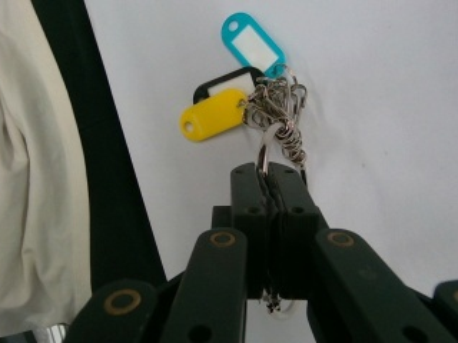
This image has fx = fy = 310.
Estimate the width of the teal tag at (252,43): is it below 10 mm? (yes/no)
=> No
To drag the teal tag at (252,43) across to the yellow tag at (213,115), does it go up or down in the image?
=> down
